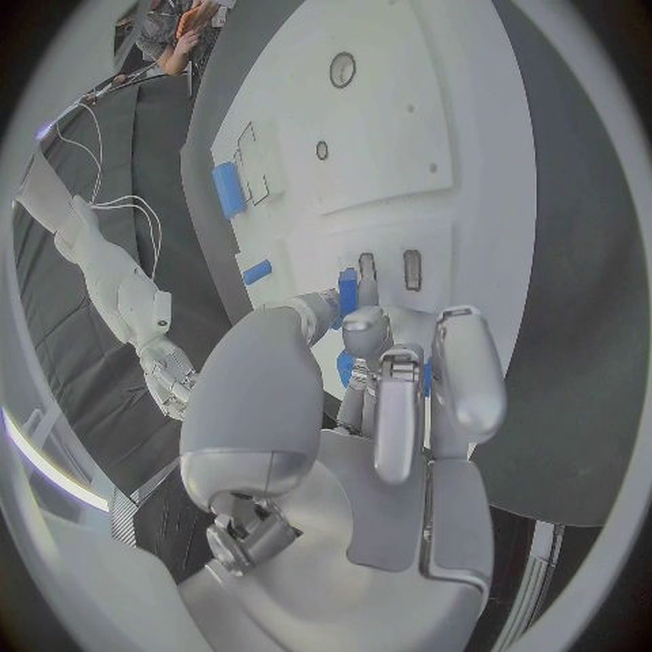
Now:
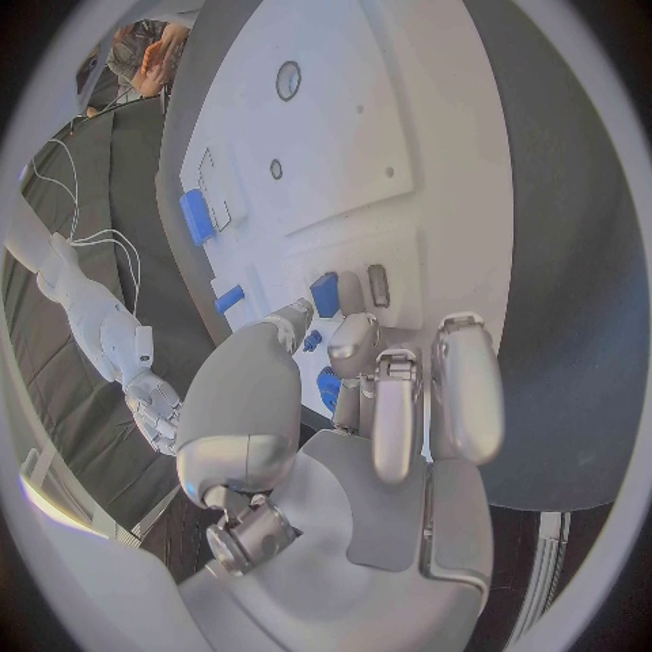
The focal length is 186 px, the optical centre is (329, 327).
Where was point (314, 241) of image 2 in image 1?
[352, 222]
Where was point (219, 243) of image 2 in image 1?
[249, 218]
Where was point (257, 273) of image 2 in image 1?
[287, 250]
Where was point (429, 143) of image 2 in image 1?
[469, 148]
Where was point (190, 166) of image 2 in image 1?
[224, 140]
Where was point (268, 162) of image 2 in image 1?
[314, 142]
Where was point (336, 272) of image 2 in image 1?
[372, 254]
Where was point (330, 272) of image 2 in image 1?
[366, 254]
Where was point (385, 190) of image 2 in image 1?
[427, 184]
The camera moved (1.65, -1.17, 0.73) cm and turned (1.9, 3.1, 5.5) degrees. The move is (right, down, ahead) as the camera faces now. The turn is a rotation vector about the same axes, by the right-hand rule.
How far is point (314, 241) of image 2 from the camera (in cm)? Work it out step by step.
In image 1: (352, 222)
Lens distortion: too large to triangulate
Depth: about 13.8 cm
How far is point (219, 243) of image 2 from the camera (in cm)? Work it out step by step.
In image 1: (249, 218)
Lens distortion: too large to triangulate
Depth: about 23.5 cm
